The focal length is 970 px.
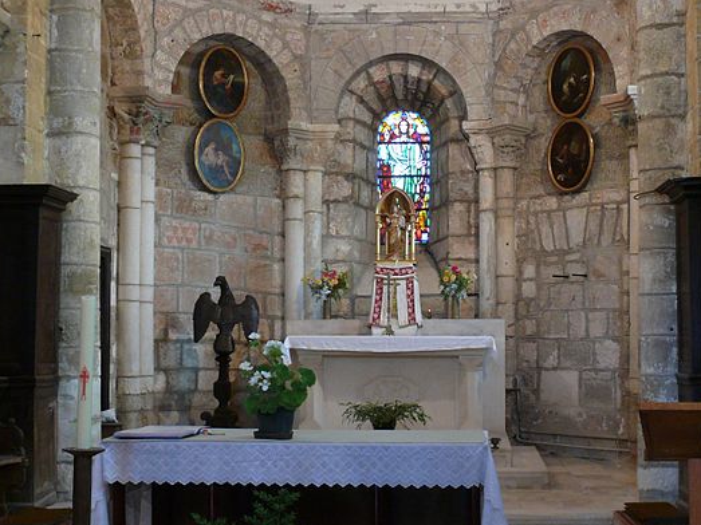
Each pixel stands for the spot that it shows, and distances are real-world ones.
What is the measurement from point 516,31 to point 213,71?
12.8 ft

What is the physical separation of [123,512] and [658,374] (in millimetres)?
5256

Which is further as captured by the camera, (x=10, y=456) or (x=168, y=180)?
(x=168, y=180)

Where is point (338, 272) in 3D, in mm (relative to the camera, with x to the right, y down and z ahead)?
(-147, 127, 12214)

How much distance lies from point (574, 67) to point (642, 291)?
4.51 metres

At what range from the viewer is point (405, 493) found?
466cm

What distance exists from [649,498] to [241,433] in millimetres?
4533

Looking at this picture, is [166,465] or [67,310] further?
[67,310]

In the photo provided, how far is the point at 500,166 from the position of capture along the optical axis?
12527 millimetres

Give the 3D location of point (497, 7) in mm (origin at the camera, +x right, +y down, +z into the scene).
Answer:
(1926, -3329, 12712)

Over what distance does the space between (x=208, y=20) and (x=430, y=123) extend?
332cm

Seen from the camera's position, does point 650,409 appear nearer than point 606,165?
Yes

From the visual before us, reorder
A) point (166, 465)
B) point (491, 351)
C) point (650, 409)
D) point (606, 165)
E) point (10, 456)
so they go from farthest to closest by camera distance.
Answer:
point (606, 165), point (491, 351), point (10, 456), point (166, 465), point (650, 409)

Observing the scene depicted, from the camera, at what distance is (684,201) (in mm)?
7948

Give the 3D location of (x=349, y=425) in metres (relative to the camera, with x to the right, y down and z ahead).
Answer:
(-0.01, 1.69, 10.11)

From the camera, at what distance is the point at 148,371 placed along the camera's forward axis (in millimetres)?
11572

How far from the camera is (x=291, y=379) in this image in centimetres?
477

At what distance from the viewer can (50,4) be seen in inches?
353

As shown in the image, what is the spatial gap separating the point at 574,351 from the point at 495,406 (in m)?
1.72

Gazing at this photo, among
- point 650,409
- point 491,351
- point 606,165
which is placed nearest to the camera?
point 650,409

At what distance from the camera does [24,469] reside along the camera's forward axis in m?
7.83

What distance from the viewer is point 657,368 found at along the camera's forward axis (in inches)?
330

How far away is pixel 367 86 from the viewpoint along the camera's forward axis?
43.5 ft
